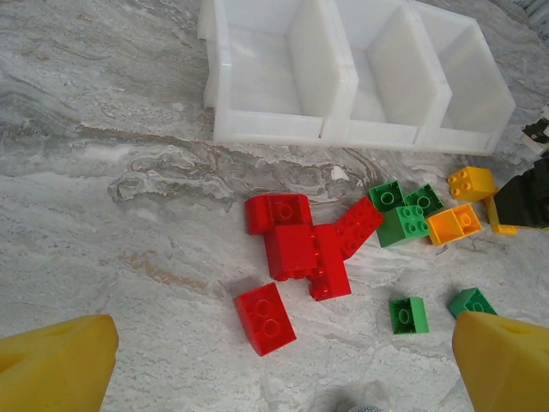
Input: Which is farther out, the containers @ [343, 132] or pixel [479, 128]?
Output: pixel [479, 128]
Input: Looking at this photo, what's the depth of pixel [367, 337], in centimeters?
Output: 30.9 cm
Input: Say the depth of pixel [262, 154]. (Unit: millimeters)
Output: 341 mm
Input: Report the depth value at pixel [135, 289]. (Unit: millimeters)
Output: 255 mm
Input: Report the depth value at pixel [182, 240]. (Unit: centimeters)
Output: 28.1 cm
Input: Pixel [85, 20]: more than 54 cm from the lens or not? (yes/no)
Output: no
